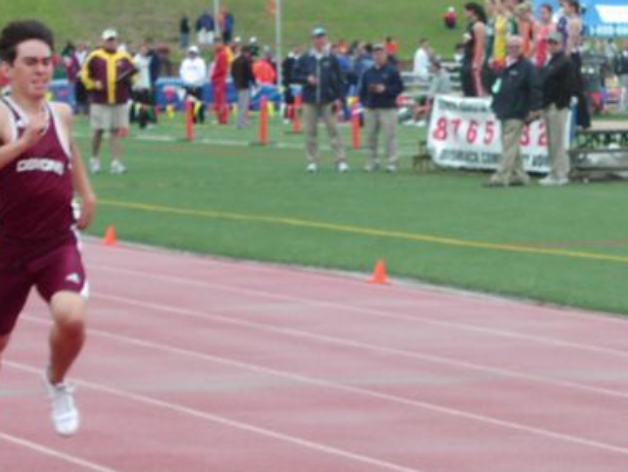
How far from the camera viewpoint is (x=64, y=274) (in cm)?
1055

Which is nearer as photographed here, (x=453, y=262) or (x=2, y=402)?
(x=2, y=402)

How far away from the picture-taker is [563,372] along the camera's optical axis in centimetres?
1420

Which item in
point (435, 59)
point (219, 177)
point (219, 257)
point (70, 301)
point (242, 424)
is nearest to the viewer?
point (70, 301)

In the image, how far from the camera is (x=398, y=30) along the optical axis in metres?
76.6

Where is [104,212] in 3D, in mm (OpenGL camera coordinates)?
(-2259, 249, -27599)

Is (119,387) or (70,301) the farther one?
(119,387)

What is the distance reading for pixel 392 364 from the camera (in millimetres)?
14593

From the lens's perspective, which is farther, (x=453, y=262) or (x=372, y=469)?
(x=453, y=262)

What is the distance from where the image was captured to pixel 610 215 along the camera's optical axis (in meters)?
26.0

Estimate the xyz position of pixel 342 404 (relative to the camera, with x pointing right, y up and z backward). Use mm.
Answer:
(143, -853, -12918)

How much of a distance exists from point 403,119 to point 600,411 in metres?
38.8

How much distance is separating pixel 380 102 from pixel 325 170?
1212 millimetres

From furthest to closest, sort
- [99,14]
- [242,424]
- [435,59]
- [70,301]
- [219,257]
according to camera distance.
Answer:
[99,14] > [435,59] > [219,257] > [242,424] > [70,301]

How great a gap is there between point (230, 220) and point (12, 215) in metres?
15.3

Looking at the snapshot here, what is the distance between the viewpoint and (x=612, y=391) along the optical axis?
13.4 m

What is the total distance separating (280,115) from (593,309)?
40187 millimetres

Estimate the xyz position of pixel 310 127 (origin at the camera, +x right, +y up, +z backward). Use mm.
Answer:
(-44, 1457, -34446)

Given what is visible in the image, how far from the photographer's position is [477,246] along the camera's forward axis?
2263cm

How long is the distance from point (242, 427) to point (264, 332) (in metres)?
4.06

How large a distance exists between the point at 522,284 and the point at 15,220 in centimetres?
902

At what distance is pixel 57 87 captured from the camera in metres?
60.0

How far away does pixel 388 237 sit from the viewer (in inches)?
925
